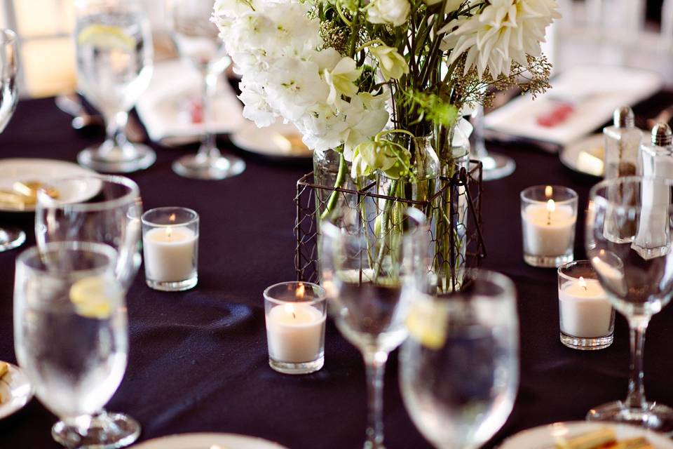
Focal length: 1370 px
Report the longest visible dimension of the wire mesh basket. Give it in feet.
0.6
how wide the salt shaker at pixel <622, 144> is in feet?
0.1
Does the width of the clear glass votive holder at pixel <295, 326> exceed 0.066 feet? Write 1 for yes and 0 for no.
1
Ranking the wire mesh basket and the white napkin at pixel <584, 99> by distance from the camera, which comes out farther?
white napkin
